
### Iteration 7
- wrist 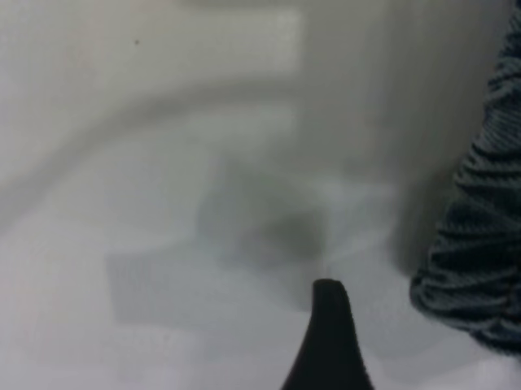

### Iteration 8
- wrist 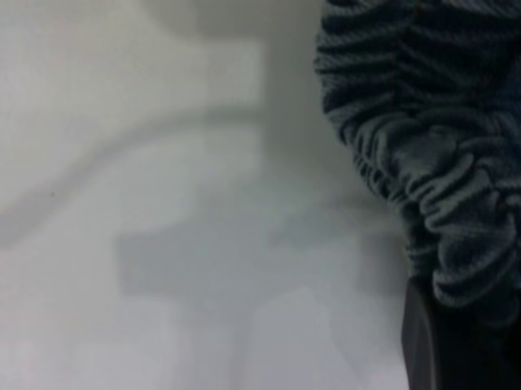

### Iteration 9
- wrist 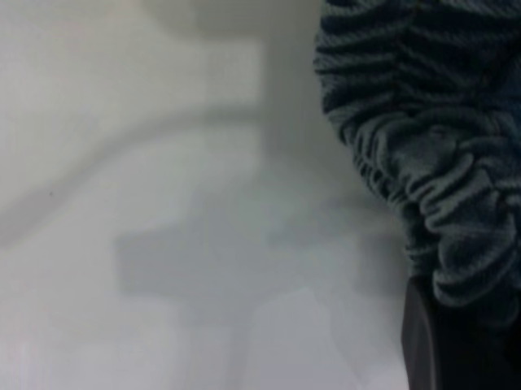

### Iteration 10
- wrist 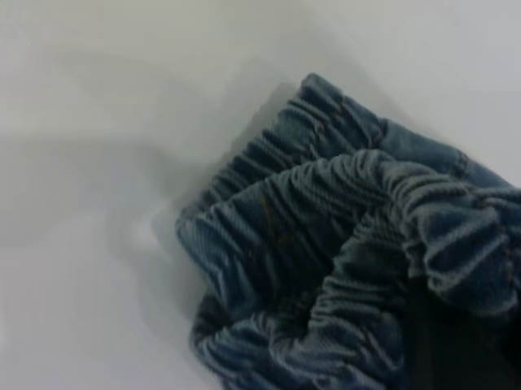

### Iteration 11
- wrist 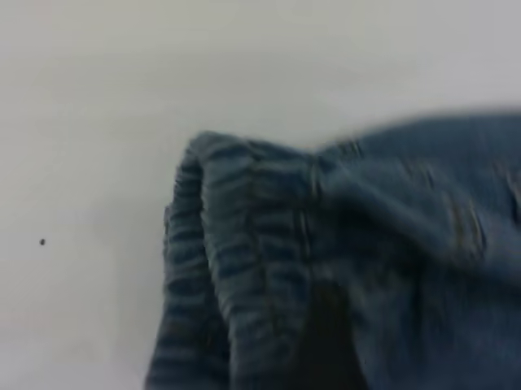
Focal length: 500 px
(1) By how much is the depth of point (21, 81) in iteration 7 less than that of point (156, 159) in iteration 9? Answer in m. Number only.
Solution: 0.022
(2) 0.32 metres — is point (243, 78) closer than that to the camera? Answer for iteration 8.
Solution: Yes.
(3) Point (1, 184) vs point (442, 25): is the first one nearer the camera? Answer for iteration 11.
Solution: Yes.
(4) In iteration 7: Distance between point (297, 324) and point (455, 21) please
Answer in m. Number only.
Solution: 0.083
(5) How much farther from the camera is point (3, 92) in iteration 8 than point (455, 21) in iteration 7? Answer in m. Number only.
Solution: 0.021
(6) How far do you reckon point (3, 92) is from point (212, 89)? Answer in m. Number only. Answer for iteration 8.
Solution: 0.053
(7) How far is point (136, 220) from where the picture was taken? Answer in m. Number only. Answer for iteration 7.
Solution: 0.123
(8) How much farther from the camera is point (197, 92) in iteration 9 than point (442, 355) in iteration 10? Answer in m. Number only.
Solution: 0.035
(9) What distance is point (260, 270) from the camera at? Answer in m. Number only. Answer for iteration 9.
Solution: 0.140
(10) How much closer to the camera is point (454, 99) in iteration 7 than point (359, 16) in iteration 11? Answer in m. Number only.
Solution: 0.157
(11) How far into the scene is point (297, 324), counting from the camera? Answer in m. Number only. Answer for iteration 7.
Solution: 0.134
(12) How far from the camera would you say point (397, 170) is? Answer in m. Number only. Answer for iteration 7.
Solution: 0.119
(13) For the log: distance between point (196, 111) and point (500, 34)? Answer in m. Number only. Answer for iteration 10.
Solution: 0.189
